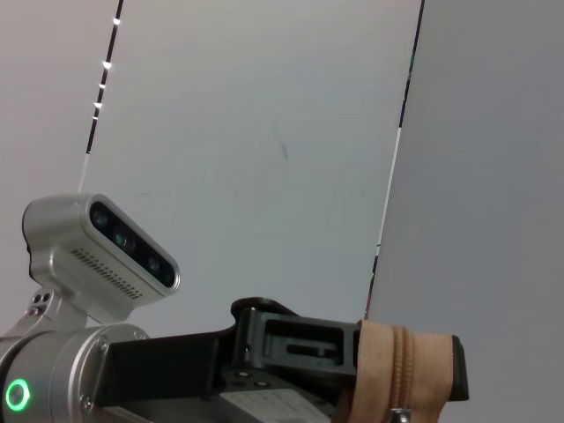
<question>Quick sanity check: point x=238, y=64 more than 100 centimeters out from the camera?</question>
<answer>no</answer>
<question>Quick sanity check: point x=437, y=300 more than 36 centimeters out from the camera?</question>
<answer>yes</answer>
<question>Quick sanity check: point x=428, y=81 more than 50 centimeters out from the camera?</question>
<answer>yes</answer>
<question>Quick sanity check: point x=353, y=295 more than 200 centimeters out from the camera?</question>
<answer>no</answer>
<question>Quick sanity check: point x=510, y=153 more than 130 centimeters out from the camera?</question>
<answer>no</answer>
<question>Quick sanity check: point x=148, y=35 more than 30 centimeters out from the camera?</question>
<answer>yes</answer>
